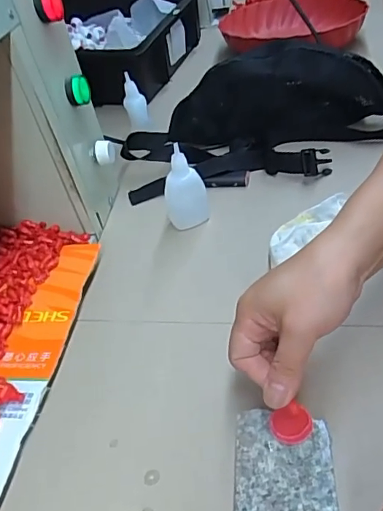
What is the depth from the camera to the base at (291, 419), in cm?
31.8
